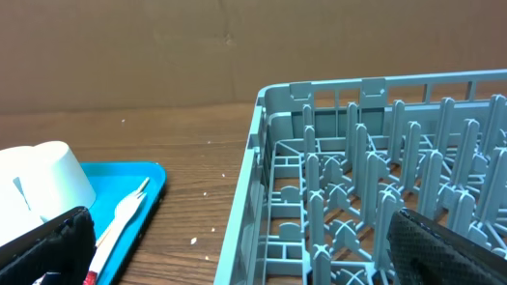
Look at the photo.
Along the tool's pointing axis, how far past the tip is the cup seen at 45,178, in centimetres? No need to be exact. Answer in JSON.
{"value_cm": 22}

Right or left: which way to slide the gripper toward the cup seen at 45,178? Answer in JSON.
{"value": "left"}

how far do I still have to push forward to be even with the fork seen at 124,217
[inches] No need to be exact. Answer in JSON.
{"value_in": 8}

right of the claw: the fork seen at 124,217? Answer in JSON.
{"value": false}

